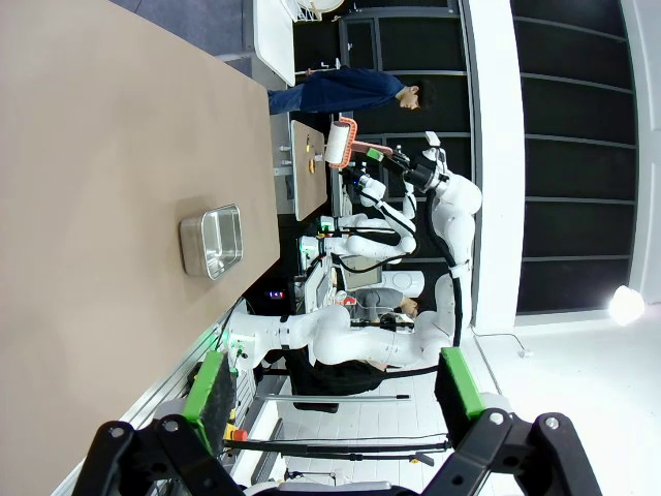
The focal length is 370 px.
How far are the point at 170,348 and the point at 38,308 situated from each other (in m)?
0.297

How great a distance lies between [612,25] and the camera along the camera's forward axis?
9.702 ft

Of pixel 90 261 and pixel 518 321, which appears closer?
pixel 90 261

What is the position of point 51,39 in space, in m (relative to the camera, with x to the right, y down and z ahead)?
(-0.328, -0.253, 0.301)

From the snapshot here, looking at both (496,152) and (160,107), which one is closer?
(160,107)

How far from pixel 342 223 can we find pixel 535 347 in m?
2.711

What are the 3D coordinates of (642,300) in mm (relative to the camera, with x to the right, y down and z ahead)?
(4154, 609, 3687)

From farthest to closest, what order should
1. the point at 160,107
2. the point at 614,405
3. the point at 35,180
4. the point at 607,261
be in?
the point at 607,261 → the point at 614,405 → the point at 160,107 → the point at 35,180

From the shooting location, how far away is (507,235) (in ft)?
13.167

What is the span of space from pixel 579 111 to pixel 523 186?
47.24 inches

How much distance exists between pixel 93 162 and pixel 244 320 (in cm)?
85.2

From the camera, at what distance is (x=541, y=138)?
11.931ft

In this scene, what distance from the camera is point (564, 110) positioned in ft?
11.411

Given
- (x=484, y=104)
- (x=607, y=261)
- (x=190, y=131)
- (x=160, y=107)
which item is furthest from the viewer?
(x=607, y=261)

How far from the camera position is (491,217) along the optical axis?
399.0 cm

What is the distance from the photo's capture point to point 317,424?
2.873m

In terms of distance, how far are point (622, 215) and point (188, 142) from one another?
4.998 metres

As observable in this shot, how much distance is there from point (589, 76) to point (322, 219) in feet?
11.719

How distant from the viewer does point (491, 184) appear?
387.9 cm

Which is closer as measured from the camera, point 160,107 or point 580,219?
point 160,107

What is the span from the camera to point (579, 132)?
11.549ft

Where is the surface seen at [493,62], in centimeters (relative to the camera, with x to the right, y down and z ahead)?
(178.8, -208.3, 344.4)

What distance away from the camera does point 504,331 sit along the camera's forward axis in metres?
4.340
